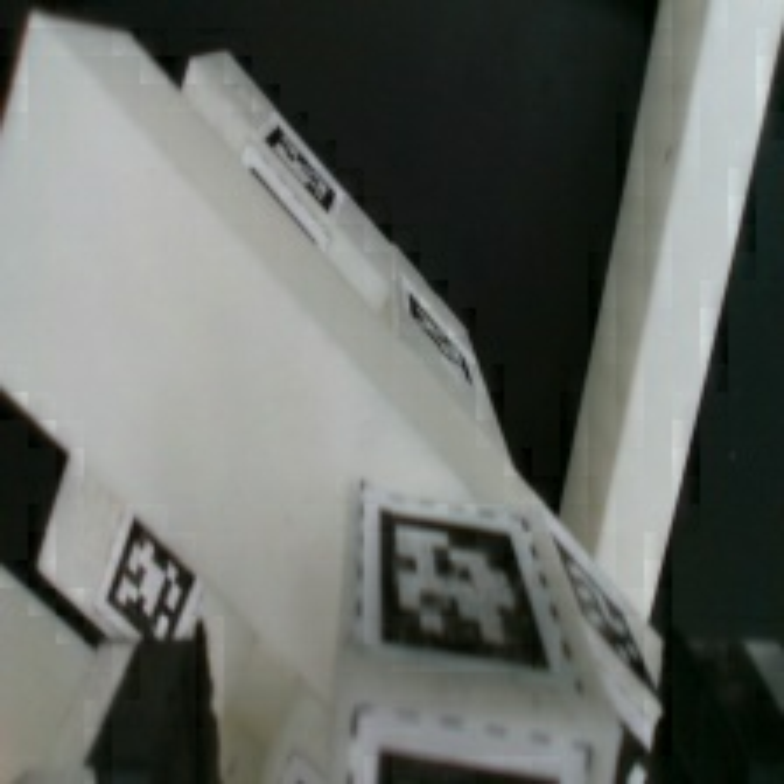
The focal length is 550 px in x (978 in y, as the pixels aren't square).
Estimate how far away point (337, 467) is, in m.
0.082
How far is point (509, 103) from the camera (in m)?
0.172
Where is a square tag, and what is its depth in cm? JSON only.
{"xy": [148, 593], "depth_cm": 16.4}
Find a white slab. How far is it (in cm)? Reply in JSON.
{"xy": [712, 64], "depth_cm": 14.2}
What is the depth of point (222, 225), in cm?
7.6
